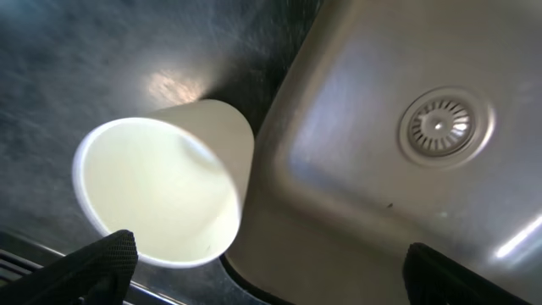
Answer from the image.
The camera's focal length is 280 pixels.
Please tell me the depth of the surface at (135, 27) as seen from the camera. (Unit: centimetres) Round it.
18 cm.
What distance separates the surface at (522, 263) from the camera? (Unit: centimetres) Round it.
21 cm.
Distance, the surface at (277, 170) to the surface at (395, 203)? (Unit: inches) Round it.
4 in.
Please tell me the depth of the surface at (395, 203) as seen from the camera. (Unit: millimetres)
209 mm.
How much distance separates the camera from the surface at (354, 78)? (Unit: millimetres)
178 mm.
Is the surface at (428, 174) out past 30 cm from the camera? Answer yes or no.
No.
